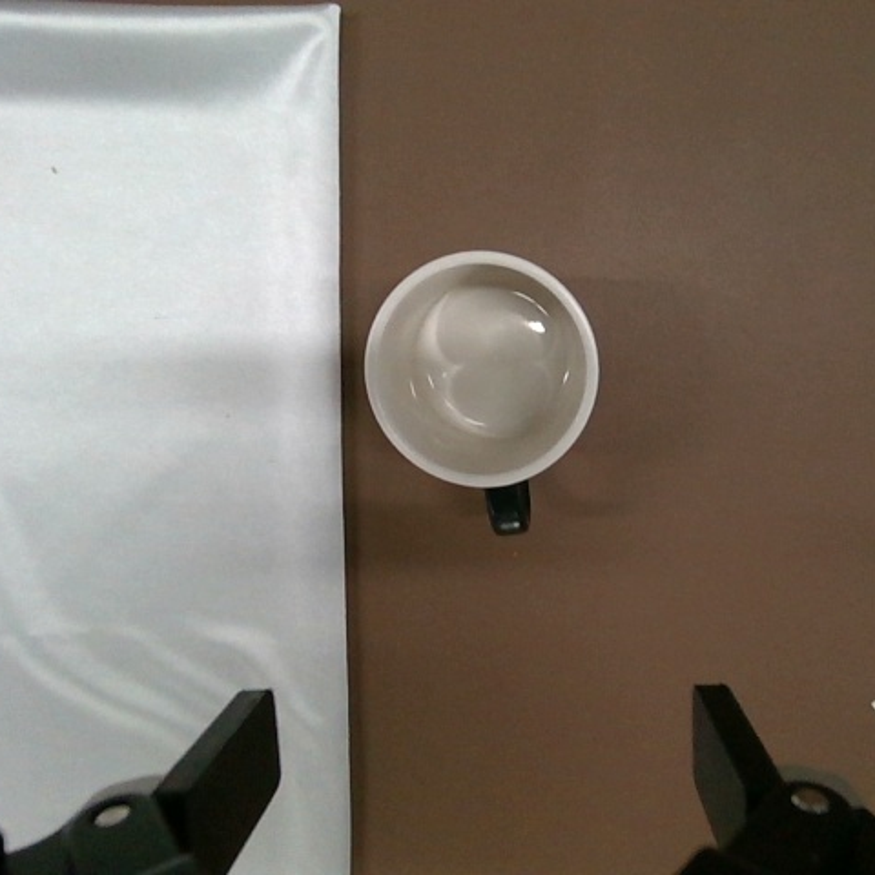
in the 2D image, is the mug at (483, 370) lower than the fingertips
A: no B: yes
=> A
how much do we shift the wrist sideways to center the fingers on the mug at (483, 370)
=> 1.3 cm to the left.
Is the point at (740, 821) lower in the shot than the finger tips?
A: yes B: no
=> A
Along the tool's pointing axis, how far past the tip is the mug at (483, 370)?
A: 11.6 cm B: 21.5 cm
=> B
